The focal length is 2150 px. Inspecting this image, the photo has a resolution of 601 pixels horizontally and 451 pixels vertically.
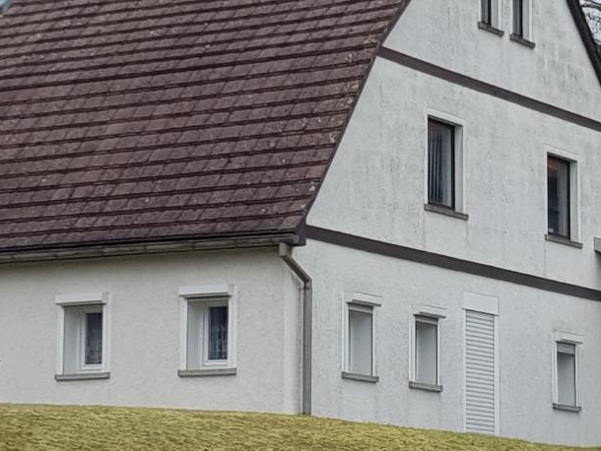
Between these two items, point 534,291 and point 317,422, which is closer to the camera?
point 317,422

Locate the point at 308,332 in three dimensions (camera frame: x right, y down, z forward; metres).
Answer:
(0.11, 1.40, 28.29)

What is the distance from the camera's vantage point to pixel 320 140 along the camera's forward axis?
93.9ft

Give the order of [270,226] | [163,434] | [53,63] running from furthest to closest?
[53,63] → [270,226] → [163,434]

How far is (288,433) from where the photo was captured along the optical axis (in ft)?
77.2

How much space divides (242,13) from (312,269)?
5.16 m

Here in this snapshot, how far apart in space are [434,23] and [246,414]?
8797mm

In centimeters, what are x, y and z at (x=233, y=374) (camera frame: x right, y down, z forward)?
(-88, 196, 2835)

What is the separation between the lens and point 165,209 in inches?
1139

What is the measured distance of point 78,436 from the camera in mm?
21612

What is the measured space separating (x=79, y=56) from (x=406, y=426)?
8339 millimetres

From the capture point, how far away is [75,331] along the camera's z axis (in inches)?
1180

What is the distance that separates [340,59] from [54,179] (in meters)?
4.45

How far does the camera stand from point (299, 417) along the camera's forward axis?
85.0 feet

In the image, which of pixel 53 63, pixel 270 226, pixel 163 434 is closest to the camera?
pixel 163 434

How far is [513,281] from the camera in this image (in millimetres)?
33465

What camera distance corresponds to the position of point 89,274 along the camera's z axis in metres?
29.6

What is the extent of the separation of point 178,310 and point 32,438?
780cm

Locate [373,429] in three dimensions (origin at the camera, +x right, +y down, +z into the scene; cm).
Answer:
(84, 235, 2479)

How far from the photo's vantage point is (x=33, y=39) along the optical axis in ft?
111

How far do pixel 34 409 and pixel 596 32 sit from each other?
86.2 feet

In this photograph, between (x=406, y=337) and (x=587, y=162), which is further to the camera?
(x=587, y=162)

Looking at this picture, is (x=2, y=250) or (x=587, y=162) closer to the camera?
(x=2, y=250)
